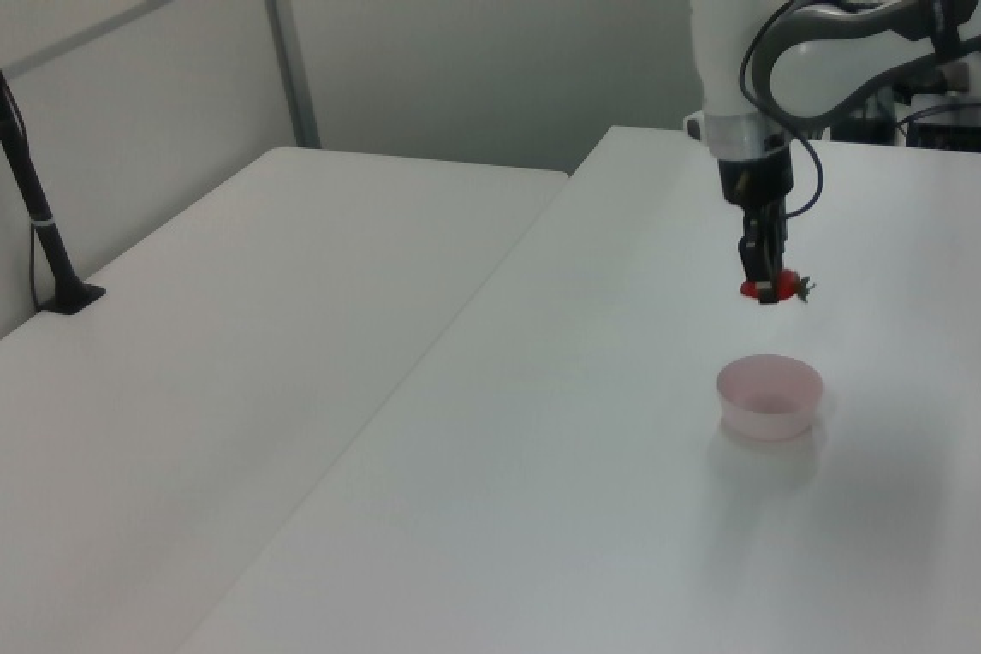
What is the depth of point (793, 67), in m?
0.895
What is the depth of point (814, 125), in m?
0.936
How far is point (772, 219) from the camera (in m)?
1.110
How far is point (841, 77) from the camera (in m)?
0.890
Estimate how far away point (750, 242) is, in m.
1.088
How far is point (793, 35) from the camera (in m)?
0.893
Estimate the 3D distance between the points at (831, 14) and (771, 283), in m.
0.314
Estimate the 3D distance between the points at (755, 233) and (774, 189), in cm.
4.9
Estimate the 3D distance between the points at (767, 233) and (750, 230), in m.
0.022
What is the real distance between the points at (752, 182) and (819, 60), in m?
0.197
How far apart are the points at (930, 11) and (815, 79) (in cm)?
10.2
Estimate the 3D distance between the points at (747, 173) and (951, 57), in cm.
25.0
